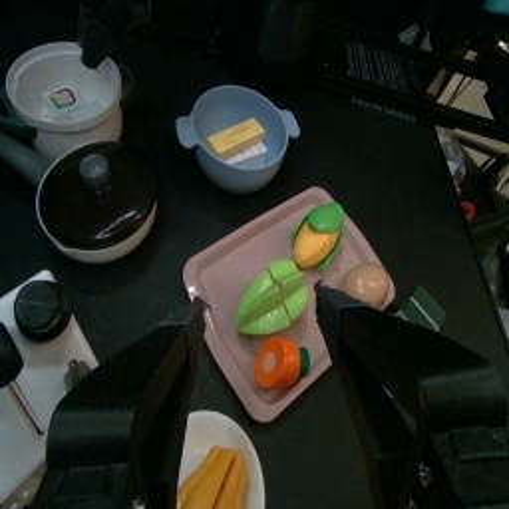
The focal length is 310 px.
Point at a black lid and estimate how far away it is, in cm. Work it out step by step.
Pixel: (98, 195)
Edge pixels: (40, 196), (154, 196)
Size in pixels = 154 - 40 = 114 px
True size ≈ 12.0 cm
Depth = focal length * true size / size in pixels = 310 * 12.0 / 114 = 32.6 cm
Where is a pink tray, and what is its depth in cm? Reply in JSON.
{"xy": [221, 273], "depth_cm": 36.6}
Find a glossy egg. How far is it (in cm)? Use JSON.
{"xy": [368, 281], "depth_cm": 37.4}
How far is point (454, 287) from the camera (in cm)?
43.6
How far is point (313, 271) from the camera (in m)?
0.391
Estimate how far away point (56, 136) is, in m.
0.380
